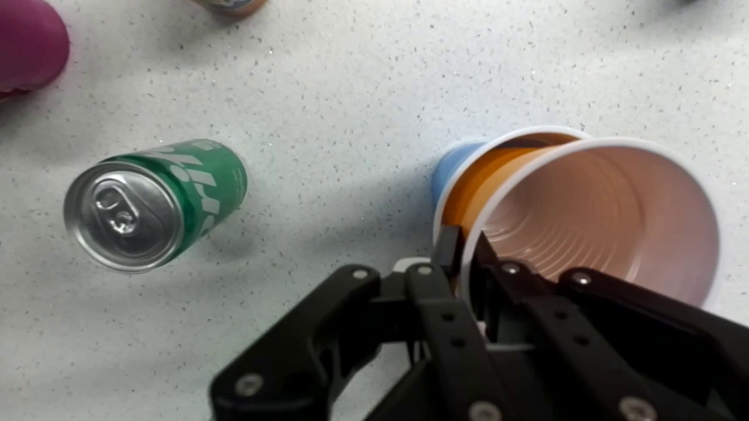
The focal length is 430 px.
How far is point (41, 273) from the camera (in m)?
0.319
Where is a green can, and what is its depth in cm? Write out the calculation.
Location: (152, 197)
Opposite edges: (129, 154), (187, 248)
Apparent span = sqrt((187 - 129)**2 + (248 - 154)**2) = 110 px
Real span ~ 5.1 cm
Distance from the camera = focal length * real span / apparent span = 430 * 5.1 / 110 = 19.9 cm
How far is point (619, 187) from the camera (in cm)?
18.6
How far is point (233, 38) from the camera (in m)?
0.283
